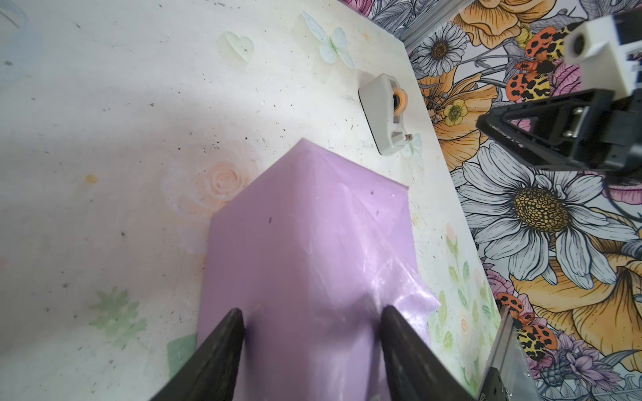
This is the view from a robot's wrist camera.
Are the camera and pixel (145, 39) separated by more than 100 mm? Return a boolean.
True
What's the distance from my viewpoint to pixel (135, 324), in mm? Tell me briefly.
Approximately 142 mm.
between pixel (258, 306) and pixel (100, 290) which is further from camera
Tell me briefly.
Pixel (100, 290) sits farther back.
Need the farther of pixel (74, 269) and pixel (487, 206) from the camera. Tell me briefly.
Pixel (487, 206), it's more distant.
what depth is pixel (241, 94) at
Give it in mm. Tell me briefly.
It's 240 mm away.
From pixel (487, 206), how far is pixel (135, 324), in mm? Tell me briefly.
Roughly 725 mm in a straight line.
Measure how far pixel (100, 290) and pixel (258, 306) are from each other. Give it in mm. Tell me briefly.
That's roughly 116 mm.
